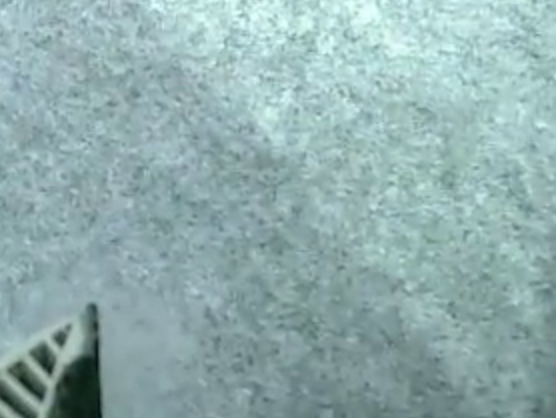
**What distance separates the point at (289,355) from the camera? I need it in millimetres.**
Roughly 215 mm.

**What distance separates the point at (305,345) from the camera? I need it in millimetres.**
Roughly 215 mm.

**What distance separates the point at (53,71) from the camera? I need it in millimetres.**
Roughly 230 mm.

**What distance separates the point at (507,163) from the camera? I need it in millimetres.**
Roughly 229 mm.

**What distance separates the point at (189,167) from the camera? I need it in millimetres.**
Roughly 225 mm.

**What distance separates the point at (399,79) from the camera? I need it in millimetres.**
Roughly 233 mm.

**The point at (305,345) and the point at (399,79): distance? I need it in millimetres.**
Roughly 72 mm.

